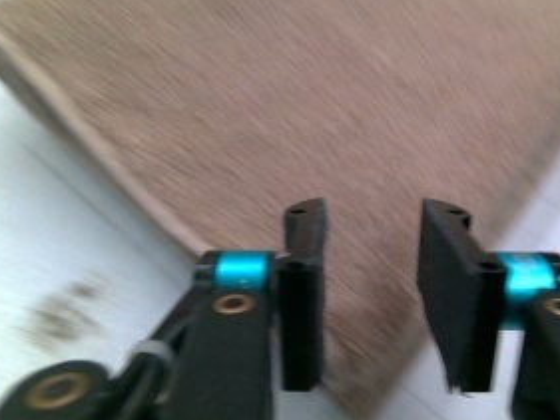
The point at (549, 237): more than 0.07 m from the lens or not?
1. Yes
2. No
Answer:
1. Yes
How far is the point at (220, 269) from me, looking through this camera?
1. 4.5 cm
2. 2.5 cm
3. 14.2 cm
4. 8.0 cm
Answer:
4. 8.0 cm
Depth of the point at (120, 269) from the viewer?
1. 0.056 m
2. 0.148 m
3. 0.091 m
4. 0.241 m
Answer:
2. 0.148 m
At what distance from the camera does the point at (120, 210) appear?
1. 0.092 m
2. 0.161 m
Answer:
2. 0.161 m
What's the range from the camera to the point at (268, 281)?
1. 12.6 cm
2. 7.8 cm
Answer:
2. 7.8 cm
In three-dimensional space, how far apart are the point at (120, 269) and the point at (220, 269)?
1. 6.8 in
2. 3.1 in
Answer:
2. 3.1 in
